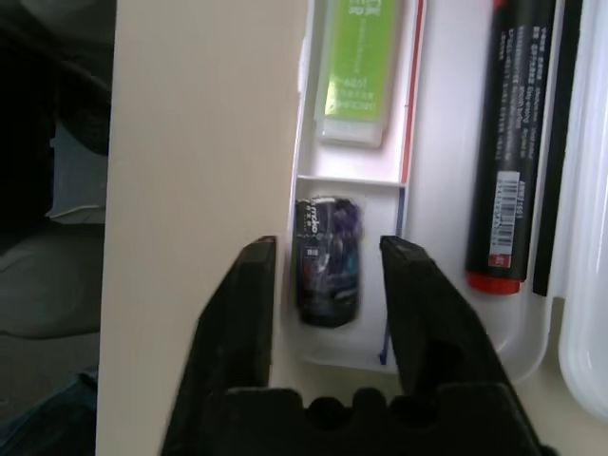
What's the distance to the small dark block near (327, 262) from the camera position?
125 mm

Length of the small dark block near (327, 262) (longest side)?
44 mm

Jaw opening for the small dark block near (327, 262)?
22 mm

